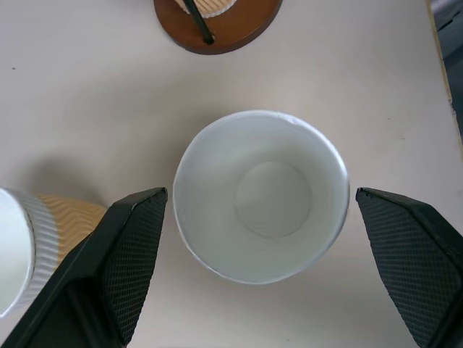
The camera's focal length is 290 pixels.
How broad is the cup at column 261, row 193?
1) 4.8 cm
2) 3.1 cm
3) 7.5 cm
3
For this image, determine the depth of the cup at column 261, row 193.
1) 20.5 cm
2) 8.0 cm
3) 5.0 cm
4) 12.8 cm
1
